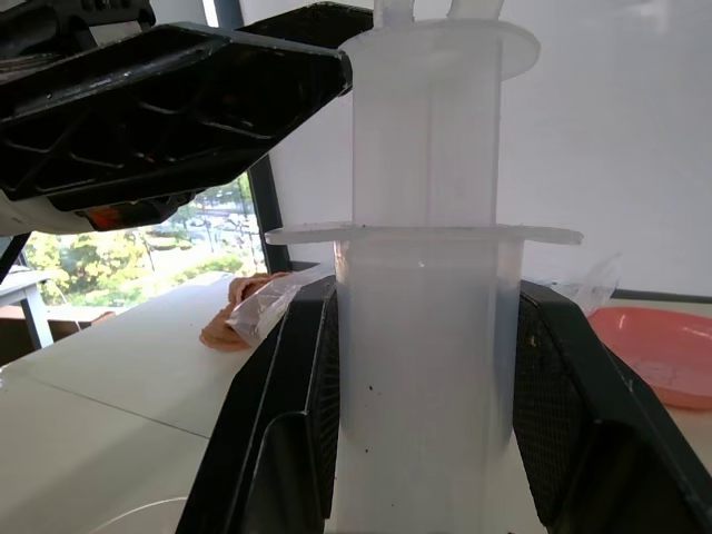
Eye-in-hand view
Query: Which is the more distant of pixel 57,31 and pixel 302,325?
Result: Pixel 57,31.
Query: Please determine how far apart pixel 402,63 and pixel 57,31 are. No need to be exact.
Result: Roughly 3 inches.
Query: How far is pixel 536,354 from where the picture was taken? No need to be exact.
Result: Roughly 3 inches.
Query: Checking: how far is pixel 402,63 from my camera right now? No need to be exact.
Result: Roughly 3 inches.
Query: Give the depth of pixel 172,159 relative to the camera. No need to be exact.
Result: Roughly 3 inches.
Query: Is pixel 383,512 or pixel 276,388 the nearer one?
Result: Pixel 276,388.
